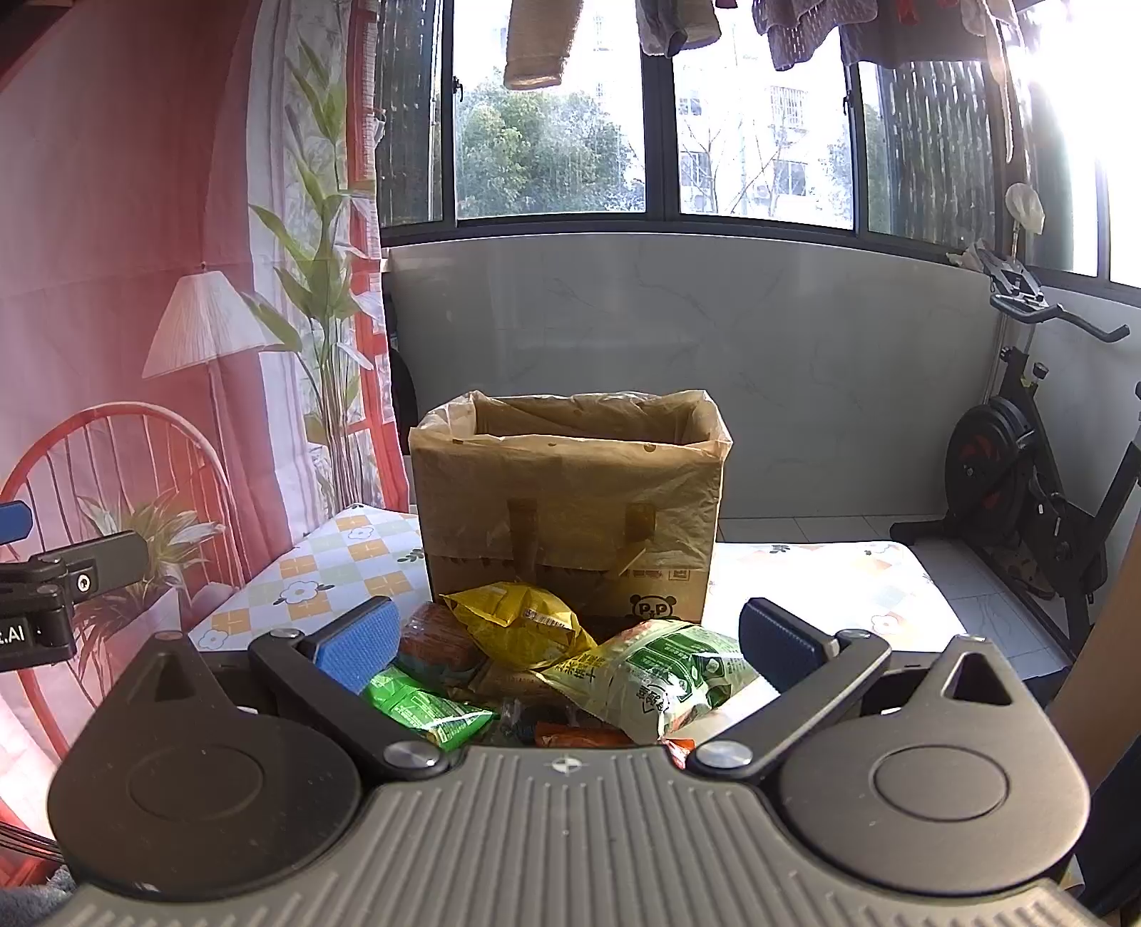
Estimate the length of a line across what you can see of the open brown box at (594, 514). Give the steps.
Actual size ~ 29.3 cm
Opposite edges: (420, 515), (718, 514)
Size in pixels = sqrt((718 - 420)**2 + (515 - 514)**2) = 298 px
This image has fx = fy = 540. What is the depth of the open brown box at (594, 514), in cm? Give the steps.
Distance = focal length * actual size / size in pixels = 540 * 29.3 / 298 = 53.1 cm
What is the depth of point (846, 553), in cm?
69.0
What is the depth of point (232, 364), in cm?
63.3
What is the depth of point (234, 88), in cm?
50.1
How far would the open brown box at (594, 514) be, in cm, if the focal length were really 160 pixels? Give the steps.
Distance = focal length * actual size / size in pixels = 160 * 29.3 / 298 = 15.7 cm
